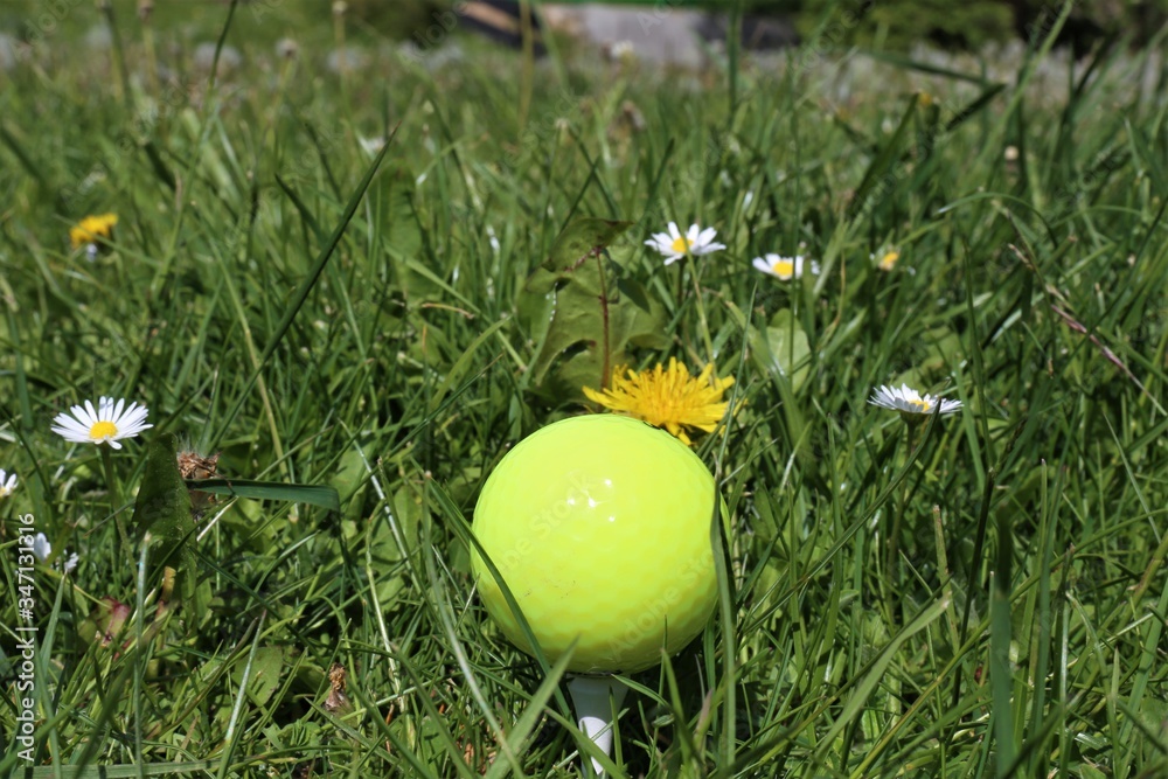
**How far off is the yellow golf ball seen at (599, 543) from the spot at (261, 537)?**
8 centimeters

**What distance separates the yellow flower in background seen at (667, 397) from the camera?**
27 centimeters

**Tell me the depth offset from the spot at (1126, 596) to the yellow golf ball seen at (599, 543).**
-4 centimeters

